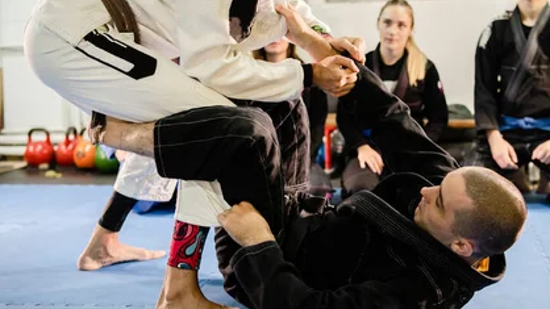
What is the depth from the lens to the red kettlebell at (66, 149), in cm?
565.6
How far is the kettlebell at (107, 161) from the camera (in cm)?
519.5
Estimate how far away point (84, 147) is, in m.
5.391
